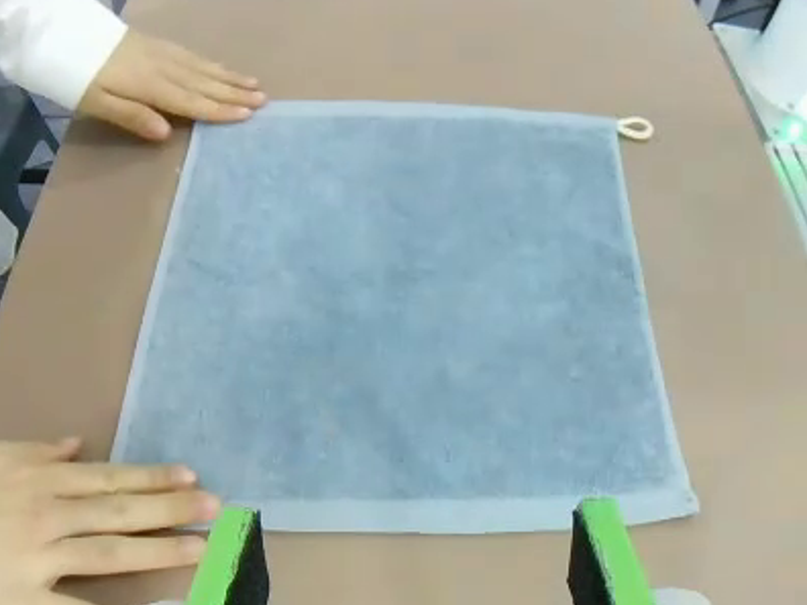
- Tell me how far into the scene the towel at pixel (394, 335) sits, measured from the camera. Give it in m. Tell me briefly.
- Measured from the camera, the towel at pixel (394, 335) is 0.462 m away.
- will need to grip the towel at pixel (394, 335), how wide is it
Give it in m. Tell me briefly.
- The towel at pixel (394, 335) measures 0.333 m across.
